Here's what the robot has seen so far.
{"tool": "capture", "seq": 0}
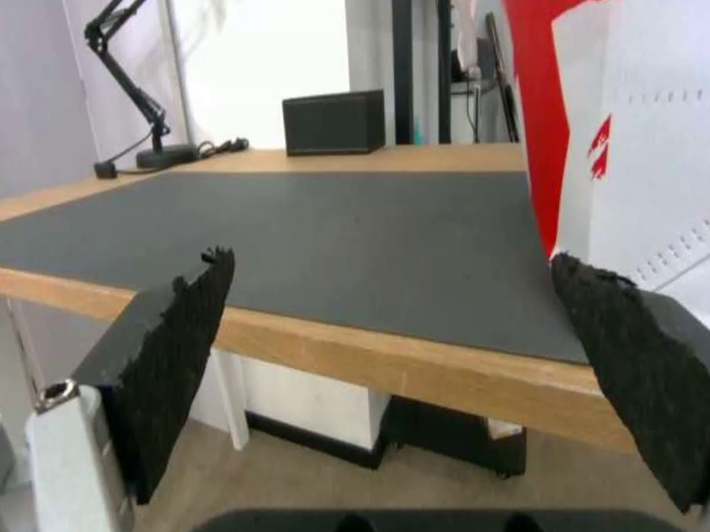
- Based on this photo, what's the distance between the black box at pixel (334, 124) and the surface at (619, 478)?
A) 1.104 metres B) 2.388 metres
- A)
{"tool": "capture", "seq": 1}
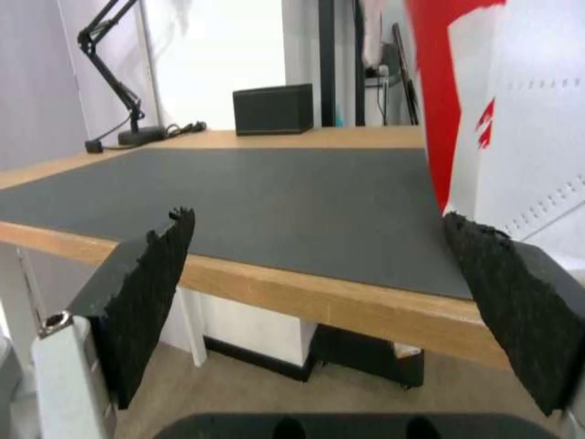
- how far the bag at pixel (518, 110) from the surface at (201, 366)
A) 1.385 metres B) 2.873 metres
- A)
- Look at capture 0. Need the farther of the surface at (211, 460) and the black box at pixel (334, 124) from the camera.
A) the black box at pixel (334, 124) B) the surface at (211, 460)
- B)
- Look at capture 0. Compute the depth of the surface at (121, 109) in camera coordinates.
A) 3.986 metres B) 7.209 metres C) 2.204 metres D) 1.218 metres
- D)
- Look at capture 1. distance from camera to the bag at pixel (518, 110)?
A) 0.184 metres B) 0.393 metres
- A)
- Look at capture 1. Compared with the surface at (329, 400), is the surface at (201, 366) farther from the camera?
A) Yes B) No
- A)
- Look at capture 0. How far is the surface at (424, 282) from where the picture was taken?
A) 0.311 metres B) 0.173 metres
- A)
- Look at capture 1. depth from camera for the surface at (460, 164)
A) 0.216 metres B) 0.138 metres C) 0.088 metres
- A)
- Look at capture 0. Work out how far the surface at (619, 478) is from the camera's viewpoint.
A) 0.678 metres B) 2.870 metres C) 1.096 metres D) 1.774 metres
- C)
